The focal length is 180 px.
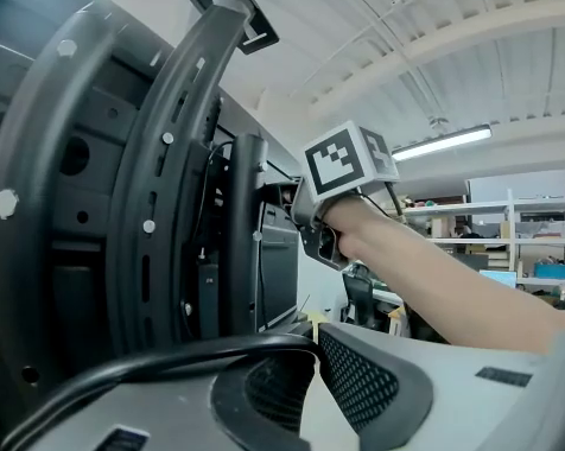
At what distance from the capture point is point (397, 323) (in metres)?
1.230

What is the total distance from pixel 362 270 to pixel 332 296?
0.745 m

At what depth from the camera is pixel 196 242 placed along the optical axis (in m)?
0.218

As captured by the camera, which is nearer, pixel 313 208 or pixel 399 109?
pixel 313 208

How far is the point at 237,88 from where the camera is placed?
1745 mm

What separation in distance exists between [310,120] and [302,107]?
0.188 metres

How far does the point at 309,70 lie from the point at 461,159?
106.09 inches

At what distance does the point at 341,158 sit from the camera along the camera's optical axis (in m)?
0.145

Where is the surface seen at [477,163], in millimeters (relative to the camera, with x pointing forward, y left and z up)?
(1707, -2964, 1030)

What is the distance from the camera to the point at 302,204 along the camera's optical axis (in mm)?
188

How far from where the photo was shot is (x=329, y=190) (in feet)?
0.500

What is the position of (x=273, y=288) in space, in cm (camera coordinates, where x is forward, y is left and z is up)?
(51.2, 2.9, -18.6)

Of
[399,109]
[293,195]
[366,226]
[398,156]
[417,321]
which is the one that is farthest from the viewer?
[398,156]

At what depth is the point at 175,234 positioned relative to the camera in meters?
0.186

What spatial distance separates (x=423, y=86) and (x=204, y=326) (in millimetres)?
2326

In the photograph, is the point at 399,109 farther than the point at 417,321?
Yes

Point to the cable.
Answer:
(154, 361)

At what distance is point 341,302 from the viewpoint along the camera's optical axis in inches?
95.75
